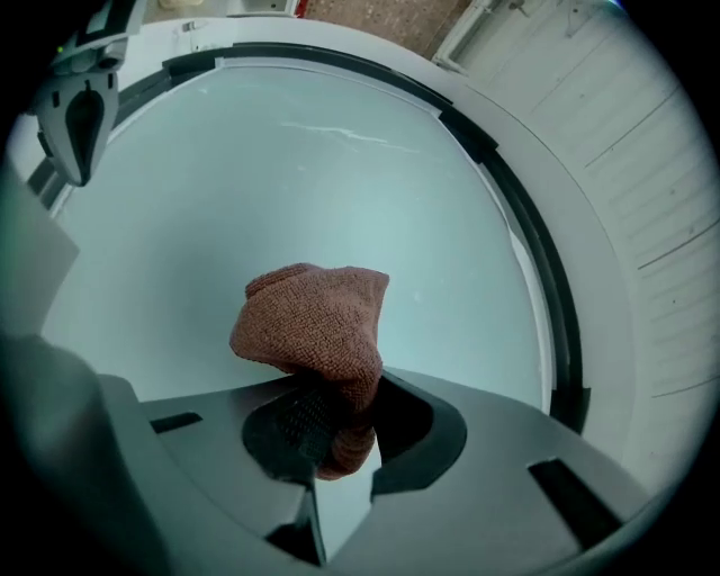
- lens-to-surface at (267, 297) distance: 8.2cm.
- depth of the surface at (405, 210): 25.1cm.
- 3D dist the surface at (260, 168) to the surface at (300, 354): 24.8cm.
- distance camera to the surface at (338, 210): 20.5cm.
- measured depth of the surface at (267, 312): 7.8cm.
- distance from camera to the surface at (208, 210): 14.6cm.
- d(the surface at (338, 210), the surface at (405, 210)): 11.2cm.
